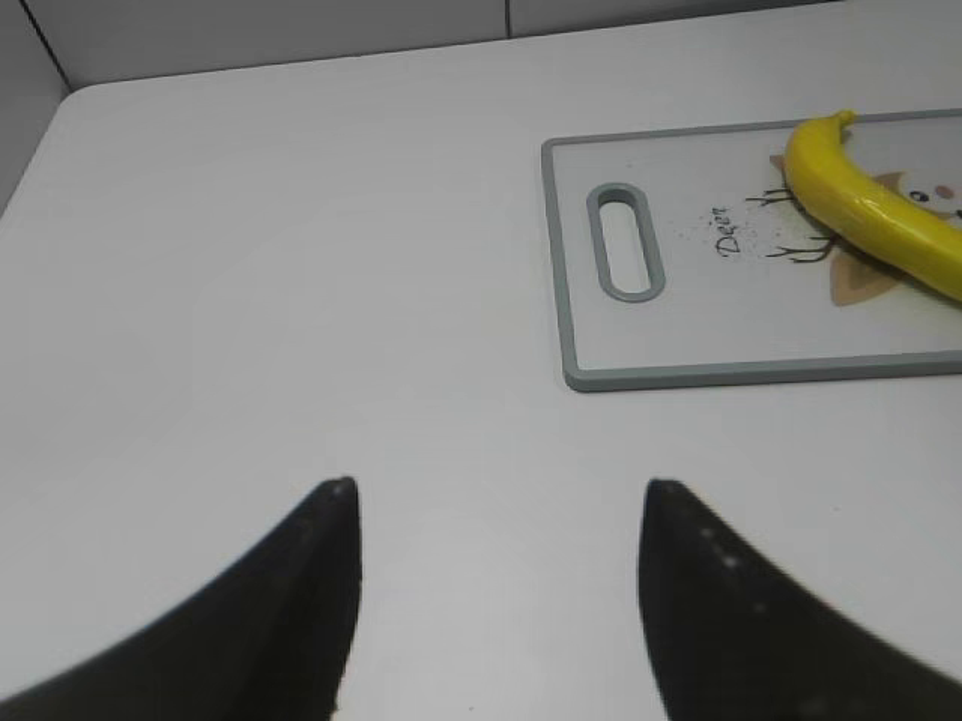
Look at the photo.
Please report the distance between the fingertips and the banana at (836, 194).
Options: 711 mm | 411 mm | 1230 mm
411 mm

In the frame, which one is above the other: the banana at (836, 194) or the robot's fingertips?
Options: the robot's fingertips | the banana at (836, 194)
the banana at (836, 194)

